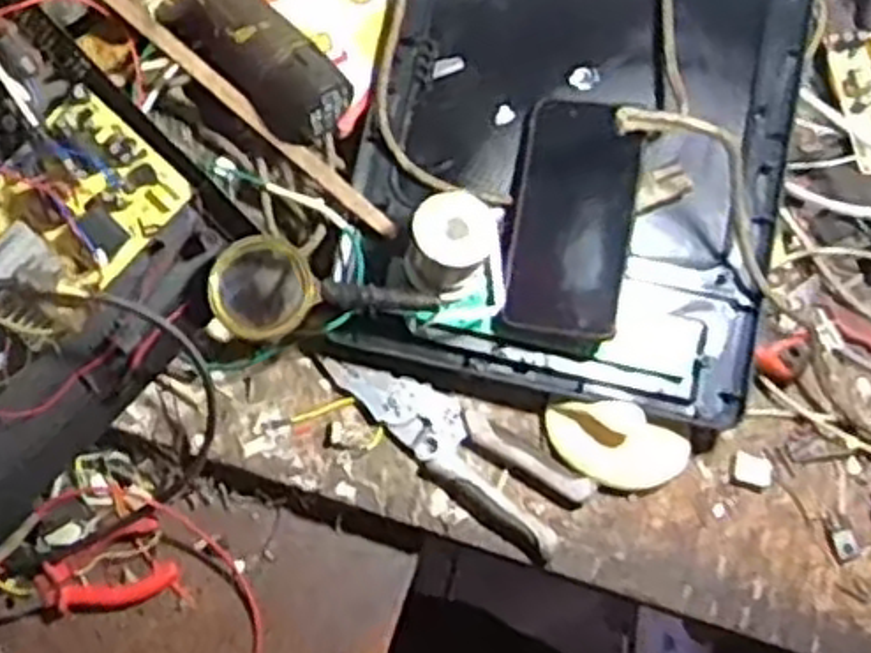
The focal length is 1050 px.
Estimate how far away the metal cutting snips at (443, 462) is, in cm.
70.2
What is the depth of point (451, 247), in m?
0.665
